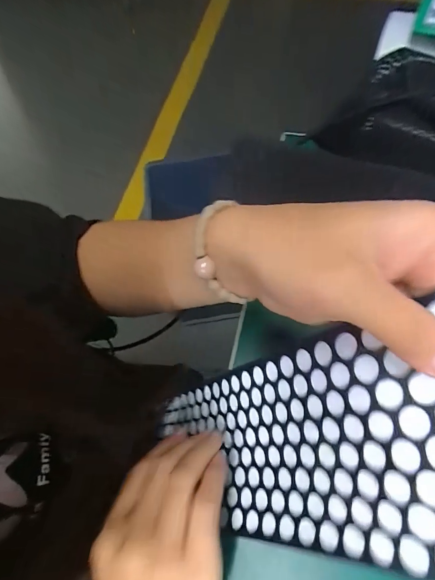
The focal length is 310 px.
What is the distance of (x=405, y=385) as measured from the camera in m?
0.106

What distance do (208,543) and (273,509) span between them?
38 millimetres

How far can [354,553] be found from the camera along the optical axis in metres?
0.110

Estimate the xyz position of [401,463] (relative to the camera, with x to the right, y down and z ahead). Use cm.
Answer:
(7.1, 6.7, 10.1)

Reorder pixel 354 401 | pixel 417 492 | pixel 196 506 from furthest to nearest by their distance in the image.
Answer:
pixel 196 506, pixel 354 401, pixel 417 492

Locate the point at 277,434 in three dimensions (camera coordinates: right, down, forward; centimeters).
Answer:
(3.5, 8.4, 16.3)

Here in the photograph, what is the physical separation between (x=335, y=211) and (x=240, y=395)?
0.436 feet

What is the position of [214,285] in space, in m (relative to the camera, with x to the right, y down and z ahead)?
(0.001, 0.000, 0.166)

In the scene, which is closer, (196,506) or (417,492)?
(417,492)

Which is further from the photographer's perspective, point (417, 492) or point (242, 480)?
point (242, 480)

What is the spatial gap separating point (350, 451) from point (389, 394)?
0.110 feet

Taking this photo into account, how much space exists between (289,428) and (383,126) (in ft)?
0.823

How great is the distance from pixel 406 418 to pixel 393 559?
0.057 m

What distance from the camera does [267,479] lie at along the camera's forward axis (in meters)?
0.164

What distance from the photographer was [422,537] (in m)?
0.089

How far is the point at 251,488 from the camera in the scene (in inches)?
6.79

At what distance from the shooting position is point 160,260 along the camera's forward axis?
0.196 m

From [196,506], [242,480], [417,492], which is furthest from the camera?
[242,480]

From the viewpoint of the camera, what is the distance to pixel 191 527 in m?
0.145

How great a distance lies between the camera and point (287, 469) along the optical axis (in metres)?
0.153

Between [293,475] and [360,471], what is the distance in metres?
0.045

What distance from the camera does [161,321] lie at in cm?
32.0
